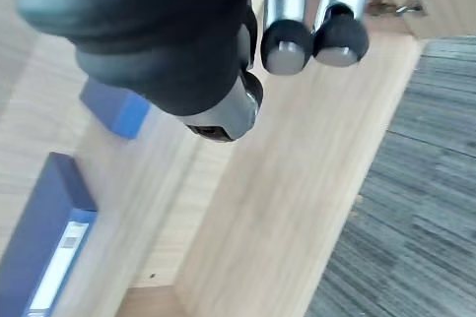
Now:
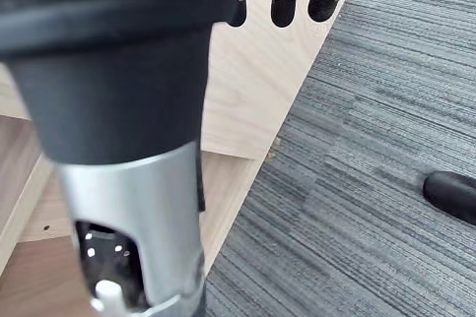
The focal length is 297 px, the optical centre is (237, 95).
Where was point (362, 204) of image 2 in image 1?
[461, 273]
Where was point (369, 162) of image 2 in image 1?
[465, 225]
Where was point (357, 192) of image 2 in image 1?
[454, 259]
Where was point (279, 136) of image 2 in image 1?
[360, 193]
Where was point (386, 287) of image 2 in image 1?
out of view
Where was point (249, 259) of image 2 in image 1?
out of view
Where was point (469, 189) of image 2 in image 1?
out of view
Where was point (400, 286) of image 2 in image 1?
out of view
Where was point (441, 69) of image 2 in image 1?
out of view
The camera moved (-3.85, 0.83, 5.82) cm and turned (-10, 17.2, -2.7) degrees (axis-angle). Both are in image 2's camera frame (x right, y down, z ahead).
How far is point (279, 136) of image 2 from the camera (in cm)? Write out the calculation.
In image 1: (360, 193)
Lens distortion: small
With the camera's turn undone = (360, 193) rotated by (10, -17.2, 2.7) degrees = (259, 136)
Shift in x = 259 - 279 = -20 px
Pixels from centre = 259 - 237 = 22 px
Depth = (focal length * move right - pixels from centre * move ahead) / shift = (297 * (-3.85) - 22 * 5.82) / (-20) = (-1143.45 - 128.04) / (-20) = -1271.49 / (-20) = 63.6 cm
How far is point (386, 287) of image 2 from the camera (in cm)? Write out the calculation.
In image 1: out of view, so can't triangulate
Depth ≈ 49.3 cm
